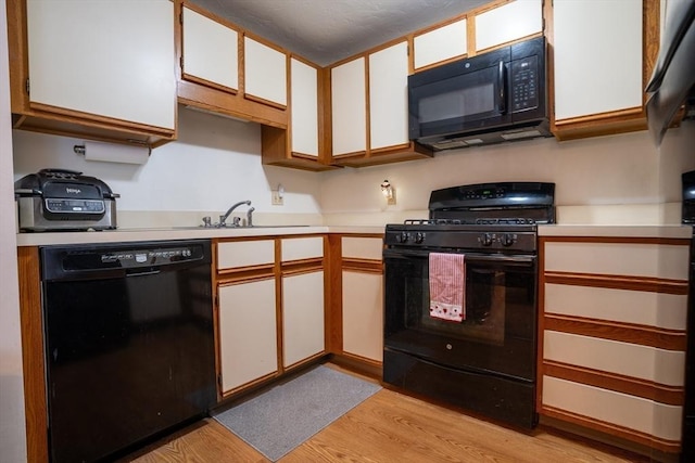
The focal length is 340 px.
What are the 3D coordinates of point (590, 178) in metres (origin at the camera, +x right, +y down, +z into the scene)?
(1.29, -0.28, 1.80)

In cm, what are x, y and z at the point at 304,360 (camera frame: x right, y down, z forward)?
(-26, 80, 210)

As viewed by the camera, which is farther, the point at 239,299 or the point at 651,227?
the point at 239,299

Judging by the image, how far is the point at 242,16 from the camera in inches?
83.5

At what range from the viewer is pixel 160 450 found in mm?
1427

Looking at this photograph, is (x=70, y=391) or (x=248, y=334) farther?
(x=248, y=334)

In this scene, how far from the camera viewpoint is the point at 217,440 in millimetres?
1492

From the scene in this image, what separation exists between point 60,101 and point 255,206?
1237 millimetres

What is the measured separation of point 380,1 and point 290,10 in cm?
54

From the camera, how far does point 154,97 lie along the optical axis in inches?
63.2

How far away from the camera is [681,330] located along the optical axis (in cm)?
97

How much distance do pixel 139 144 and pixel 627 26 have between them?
2.38m

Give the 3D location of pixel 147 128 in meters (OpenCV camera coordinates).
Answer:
(-0.94, -0.48, 1.60)

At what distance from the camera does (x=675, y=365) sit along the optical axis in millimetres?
1052

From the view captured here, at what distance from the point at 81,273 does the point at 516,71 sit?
209cm

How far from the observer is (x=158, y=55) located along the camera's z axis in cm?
160

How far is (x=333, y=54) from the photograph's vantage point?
2.64m

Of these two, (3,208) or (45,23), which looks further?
(45,23)

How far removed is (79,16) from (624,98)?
2.34m

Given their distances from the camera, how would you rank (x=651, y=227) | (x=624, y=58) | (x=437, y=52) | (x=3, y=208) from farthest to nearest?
(x=437, y=52), (x=624, y=58), (x=651, y=227), (x=3, y=208)

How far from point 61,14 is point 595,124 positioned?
232cm

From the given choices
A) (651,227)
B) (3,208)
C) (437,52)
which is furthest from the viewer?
(437,52)

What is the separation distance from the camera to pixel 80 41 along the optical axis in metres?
1.38
